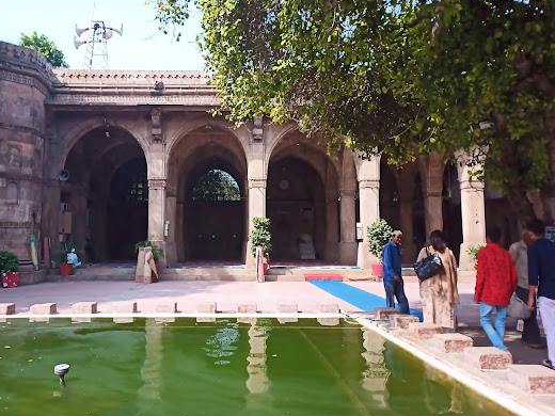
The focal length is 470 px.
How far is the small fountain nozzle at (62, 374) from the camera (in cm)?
452.7
